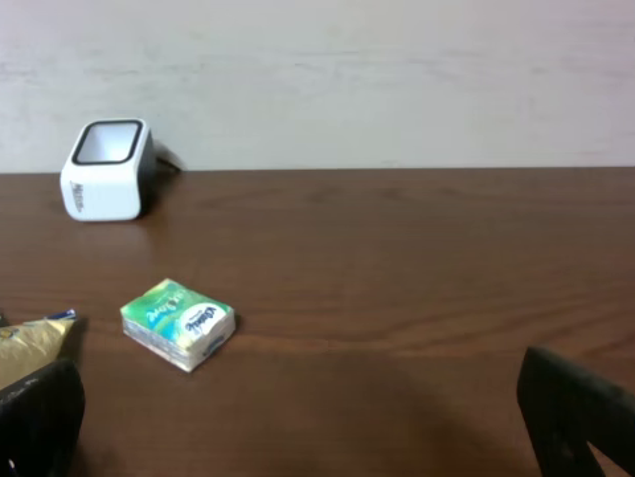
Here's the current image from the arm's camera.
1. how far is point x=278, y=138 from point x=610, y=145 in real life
448 millimetres.
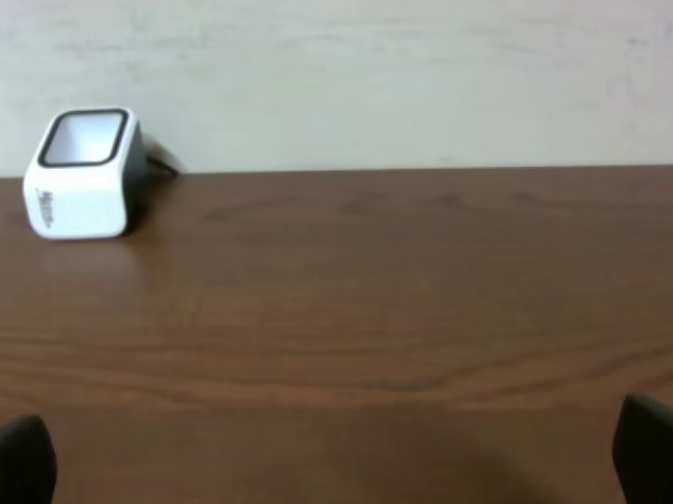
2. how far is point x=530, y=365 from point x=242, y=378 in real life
177 millimetres.
